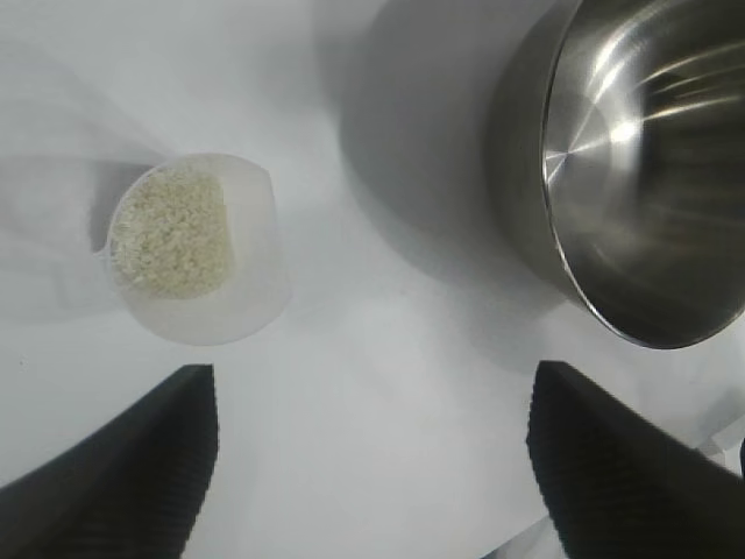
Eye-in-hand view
Is the rice at pixel (171, 253)'s width bigger than 4 centimetres?
A. Yes
B. No
A
What distance separates the rice at pixel (171, 253) from the camera?
A. 47.1 centimetres
B. 29.1 centimetres
C. 18.0 centimetres
B
